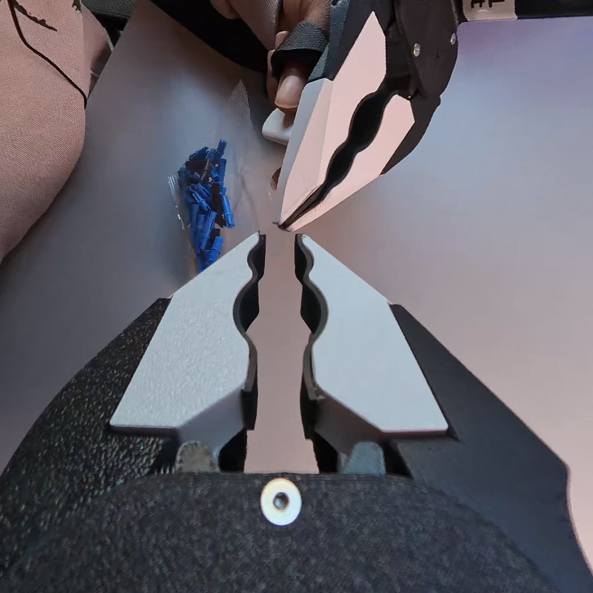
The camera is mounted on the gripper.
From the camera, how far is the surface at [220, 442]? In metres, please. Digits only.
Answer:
0.08
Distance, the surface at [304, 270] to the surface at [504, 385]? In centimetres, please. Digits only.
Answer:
20
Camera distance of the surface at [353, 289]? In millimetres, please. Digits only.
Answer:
101
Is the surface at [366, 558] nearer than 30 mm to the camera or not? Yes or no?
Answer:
No
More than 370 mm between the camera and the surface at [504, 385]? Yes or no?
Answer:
No
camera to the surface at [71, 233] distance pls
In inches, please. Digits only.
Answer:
8
